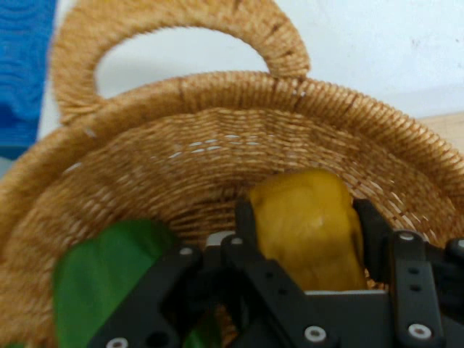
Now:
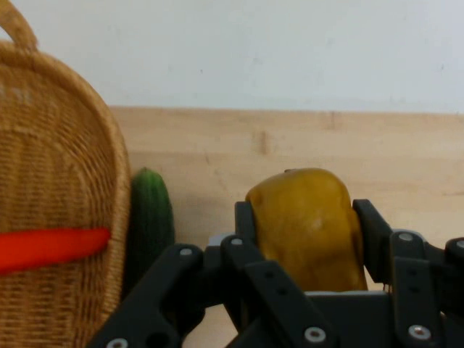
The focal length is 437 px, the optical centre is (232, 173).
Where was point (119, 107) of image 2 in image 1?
hidden
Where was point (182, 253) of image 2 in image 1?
on the gripper
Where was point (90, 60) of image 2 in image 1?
hidden
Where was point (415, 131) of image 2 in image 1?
out of view
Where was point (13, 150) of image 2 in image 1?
hidden
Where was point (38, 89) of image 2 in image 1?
[285, 135]
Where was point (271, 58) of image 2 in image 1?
out of view
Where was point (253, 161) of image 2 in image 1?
out of view
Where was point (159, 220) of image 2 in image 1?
out of view
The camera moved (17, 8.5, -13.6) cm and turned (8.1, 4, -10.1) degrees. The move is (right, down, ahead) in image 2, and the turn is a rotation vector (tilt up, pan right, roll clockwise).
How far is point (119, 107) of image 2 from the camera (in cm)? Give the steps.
Same point in image 1: hidden, so can't triangulate
Depth by eye: about 40.9 cm
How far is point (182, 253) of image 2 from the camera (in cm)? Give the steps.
Same point in image 1: it moves with the camera, so can't triangulate
Depth by eye: about 14.2 cm
